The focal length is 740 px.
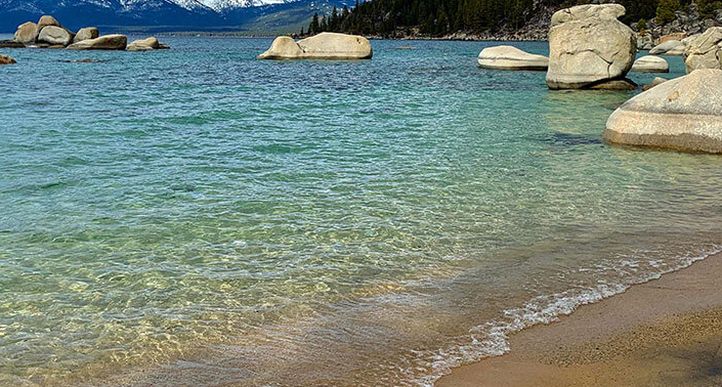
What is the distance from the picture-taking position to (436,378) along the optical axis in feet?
18.6

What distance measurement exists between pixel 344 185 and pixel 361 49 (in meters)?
53.8

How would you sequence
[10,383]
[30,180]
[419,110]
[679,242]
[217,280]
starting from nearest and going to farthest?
[10,383]
[217,280]
[679,242]
[30,180]
[419,110]

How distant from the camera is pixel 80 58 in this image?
6168 centimetres

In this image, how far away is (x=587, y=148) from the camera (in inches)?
714

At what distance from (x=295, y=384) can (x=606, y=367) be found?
7.74ft

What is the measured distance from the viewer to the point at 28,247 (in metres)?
8.77

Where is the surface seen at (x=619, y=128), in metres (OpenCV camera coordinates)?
(6.20, -1.59, 18.51)

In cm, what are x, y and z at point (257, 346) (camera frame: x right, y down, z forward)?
(-88, 129, 623)

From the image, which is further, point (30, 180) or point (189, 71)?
point (189, 71)

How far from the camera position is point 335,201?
11780mm

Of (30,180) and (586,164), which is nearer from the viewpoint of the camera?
(30,180)

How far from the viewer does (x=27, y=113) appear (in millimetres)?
23247

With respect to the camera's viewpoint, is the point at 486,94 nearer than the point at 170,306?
No

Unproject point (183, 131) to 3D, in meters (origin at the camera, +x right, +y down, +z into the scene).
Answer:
(-4.86, -1.70, 19.83)

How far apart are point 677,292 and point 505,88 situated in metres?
30.5

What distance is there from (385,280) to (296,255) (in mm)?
1280

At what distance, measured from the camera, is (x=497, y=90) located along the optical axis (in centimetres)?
3618

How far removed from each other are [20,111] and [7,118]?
7.23ft

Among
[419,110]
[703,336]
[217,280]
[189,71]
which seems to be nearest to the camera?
[703,336]

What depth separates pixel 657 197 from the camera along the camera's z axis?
12634 mm

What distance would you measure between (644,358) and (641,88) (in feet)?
107

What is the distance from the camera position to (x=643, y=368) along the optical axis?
19.0 ft
